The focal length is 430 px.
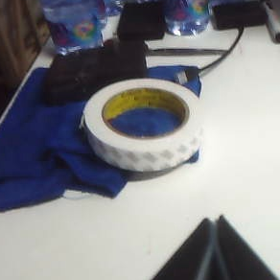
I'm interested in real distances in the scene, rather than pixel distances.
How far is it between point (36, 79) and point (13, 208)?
201mm

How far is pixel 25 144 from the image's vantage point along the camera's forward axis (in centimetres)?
48.4

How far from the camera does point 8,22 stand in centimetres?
208.7

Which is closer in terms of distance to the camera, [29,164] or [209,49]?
[29,164]

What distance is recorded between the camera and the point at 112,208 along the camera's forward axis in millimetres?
410

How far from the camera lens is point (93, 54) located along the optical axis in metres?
0.524

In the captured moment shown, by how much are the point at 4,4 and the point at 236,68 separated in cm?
175.1

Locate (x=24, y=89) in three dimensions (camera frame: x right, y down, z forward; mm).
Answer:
(-140, -63, 569)

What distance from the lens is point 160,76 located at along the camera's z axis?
1.728ft

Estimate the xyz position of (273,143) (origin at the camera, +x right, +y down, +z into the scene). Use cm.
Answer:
(13.6, 0.4, 43.1)

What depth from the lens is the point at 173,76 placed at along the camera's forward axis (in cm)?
51.9

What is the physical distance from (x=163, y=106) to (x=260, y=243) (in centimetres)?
18.7

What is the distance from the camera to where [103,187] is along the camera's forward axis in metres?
0.420

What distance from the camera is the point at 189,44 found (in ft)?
2.009

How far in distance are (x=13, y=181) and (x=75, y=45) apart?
23.7 centimetres

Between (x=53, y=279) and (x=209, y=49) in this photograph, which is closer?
(x=53, y=279)

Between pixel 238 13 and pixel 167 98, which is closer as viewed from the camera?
pixel 167 98
